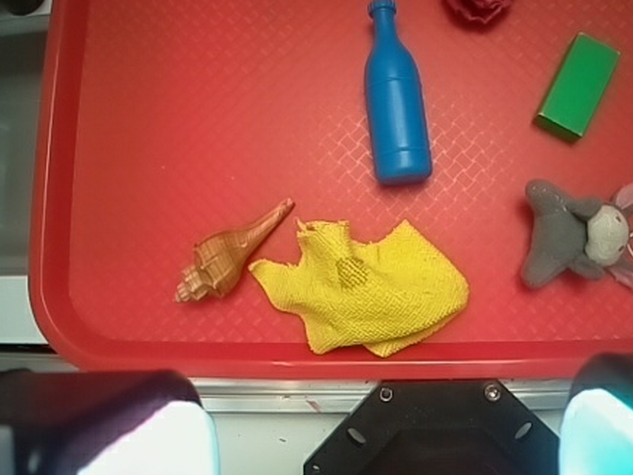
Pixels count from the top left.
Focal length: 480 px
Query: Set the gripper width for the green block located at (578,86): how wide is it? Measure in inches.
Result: about 1.2 inches
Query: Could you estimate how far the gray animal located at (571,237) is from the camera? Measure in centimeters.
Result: about 26.3 centimeters
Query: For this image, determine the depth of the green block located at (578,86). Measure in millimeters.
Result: about 285 millimeters
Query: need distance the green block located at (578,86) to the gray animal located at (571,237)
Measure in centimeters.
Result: about 9.4 centimeters
